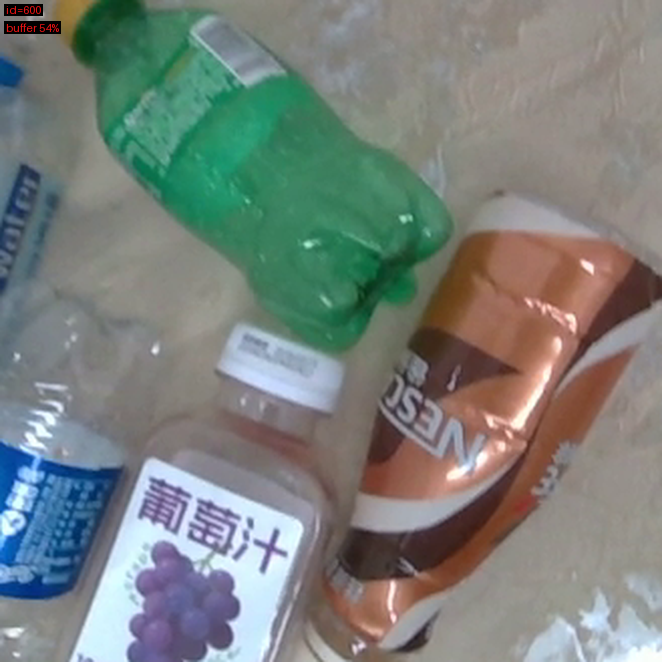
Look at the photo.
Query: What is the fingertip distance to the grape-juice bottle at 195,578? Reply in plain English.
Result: The separation between the fingertips and the grape-juice bottle at 195,578 measures 159 millimetres.
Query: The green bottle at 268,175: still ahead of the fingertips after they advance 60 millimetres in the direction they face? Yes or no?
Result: yes
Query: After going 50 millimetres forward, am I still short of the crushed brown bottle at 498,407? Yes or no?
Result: yes
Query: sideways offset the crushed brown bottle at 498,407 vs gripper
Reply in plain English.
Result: To be in line with the crushed brown bottle at 498,407, the fingertips should slide 57 millimetres to the right.
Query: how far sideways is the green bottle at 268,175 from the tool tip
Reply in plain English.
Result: The horizontal offset in the image from the tool tip to the green bottle at 268,175 is 6 millimetres to the left.
